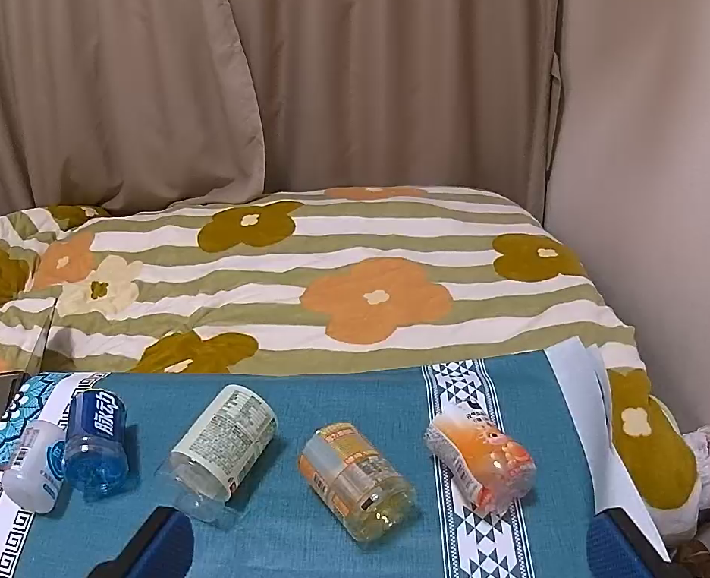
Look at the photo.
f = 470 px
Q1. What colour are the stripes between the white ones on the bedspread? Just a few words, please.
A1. Olive green

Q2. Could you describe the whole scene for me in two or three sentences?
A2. Several plastic bottles and containers lie or stand in a row on a cloth-covered surface in the foreground. Behind them is a bed with a striped, flower-patterned cover, and brown curtains hang at the back beside a plain wall. Dark gripper tips poke in at the bottom corners.

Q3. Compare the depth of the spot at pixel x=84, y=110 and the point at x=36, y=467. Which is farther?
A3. spot at pixel x=84, y=110

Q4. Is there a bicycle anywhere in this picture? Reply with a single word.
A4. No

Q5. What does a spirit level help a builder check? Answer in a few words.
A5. Whether a surface is level

